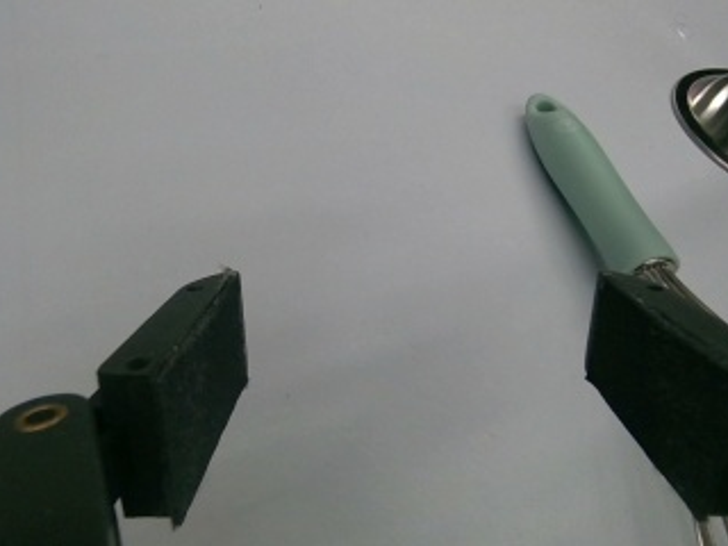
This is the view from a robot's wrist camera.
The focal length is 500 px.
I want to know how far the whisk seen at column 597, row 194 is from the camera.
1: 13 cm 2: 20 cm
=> 2: 20 cm
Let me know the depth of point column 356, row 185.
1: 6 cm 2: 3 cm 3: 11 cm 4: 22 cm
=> 4: 22 cm
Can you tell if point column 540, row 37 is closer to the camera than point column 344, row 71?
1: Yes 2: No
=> 2: No
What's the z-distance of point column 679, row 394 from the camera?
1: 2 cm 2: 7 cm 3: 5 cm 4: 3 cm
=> 2: 7 cm
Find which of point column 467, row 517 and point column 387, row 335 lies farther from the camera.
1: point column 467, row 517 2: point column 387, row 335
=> 2: point column 387, row 335
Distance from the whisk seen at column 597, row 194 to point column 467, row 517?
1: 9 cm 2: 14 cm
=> 2: 14 cm
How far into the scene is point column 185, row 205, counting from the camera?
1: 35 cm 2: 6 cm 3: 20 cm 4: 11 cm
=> 3: 20 cm
